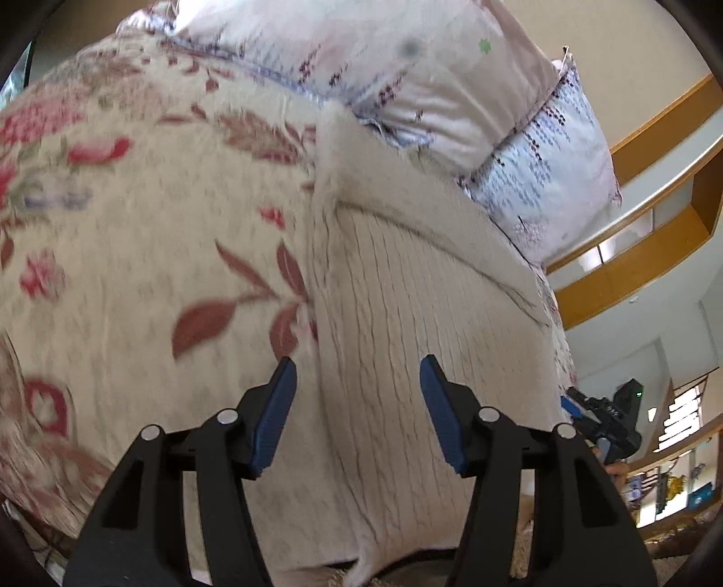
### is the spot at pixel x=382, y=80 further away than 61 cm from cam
no

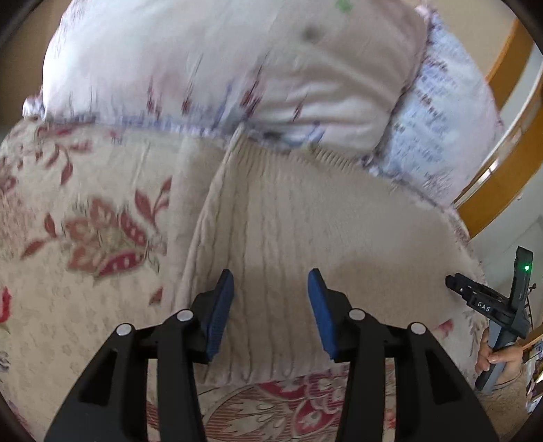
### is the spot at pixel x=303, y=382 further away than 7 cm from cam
yes

